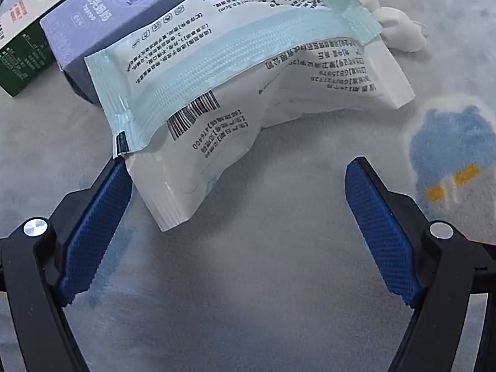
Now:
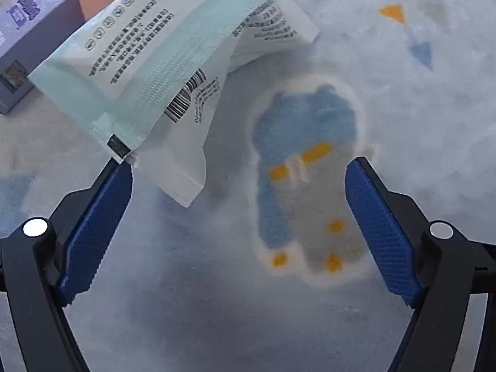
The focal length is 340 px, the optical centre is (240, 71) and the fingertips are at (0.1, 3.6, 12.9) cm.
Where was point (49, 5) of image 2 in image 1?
out of view
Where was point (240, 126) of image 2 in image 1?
[398, 141]
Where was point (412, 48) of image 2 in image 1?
out of view
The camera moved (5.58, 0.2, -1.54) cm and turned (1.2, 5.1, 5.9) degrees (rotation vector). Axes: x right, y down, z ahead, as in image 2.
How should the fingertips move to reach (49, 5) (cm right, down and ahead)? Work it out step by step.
Same point in image 1: out of view, so can't triangulate
Depth ≈ 16.0 cm
Right of the camera ≈ -10.3 cm
Down from the camera ≈ -3.6 cm
From the fingertips = (right, down, depth) − fingertips = (-10.3, -3.6, 16.0) − (0.1, 3.6, 12.9) = (-10.4, -7.2, 3.1) cm
Between the fingers? no
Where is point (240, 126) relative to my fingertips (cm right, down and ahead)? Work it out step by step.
Same point in image 1: (398, 141)
Lens distortion: too large to triangulate
Depth ≈ 14.6 cm
Right of the camera = (x − centre x) × depth / focal length = (240 − 240) × 14.6 / 340 = 0.0 cm
Down from the camera = (y − centre y) × depth / focal length = (126 − 71) × 14.6 / 340 = 2.4 cm
From the fingertips = (right, down, depth) − fingertips = (0.0, 2.4, 14.6) − (0.1, 3.6, 12.9) = (-0.1, -1.2, 1.7) cm
Between the fingers? no
